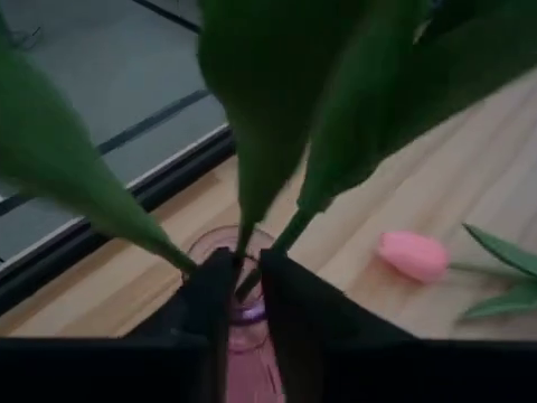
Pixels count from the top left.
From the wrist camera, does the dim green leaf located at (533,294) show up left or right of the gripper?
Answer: Right.
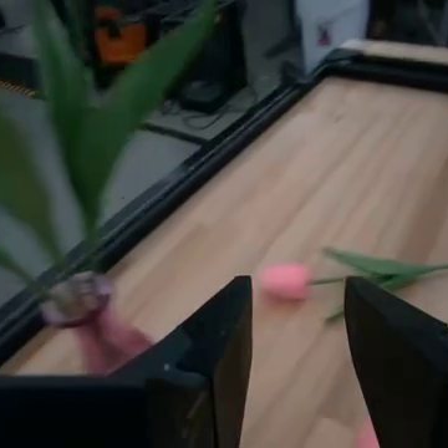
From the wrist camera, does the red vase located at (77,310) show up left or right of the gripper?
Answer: Left.
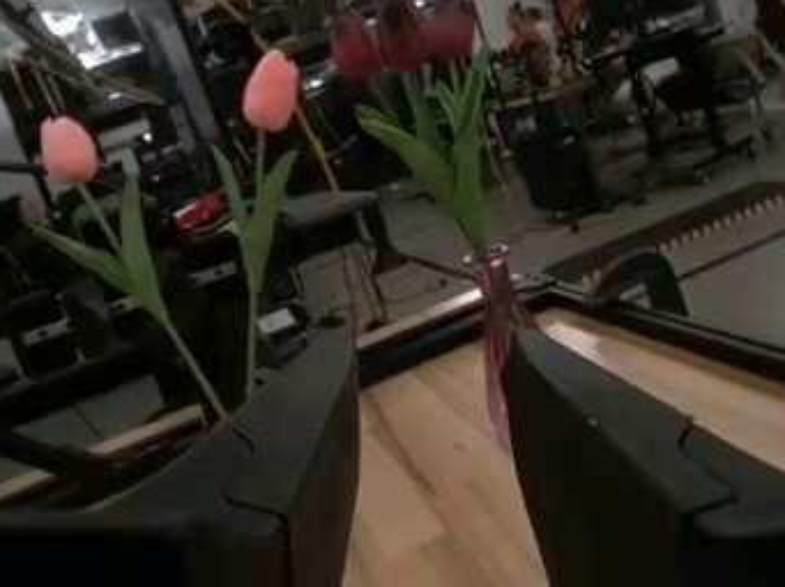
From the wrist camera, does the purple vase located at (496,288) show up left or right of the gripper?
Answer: Right.
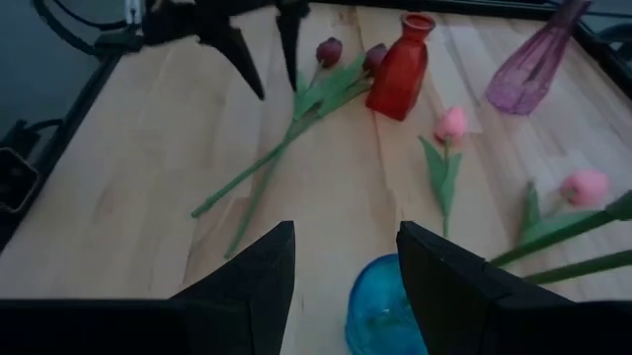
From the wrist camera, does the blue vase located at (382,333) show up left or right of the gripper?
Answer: Right.
